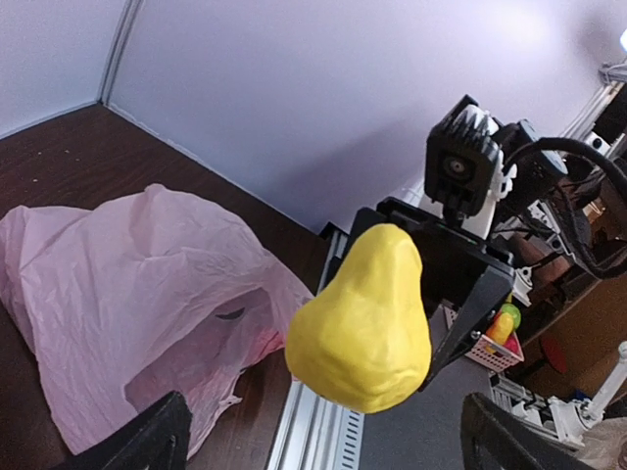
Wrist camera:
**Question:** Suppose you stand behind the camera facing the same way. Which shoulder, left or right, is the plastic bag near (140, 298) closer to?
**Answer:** Left

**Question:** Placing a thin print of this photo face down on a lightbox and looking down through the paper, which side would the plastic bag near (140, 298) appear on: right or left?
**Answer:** Right

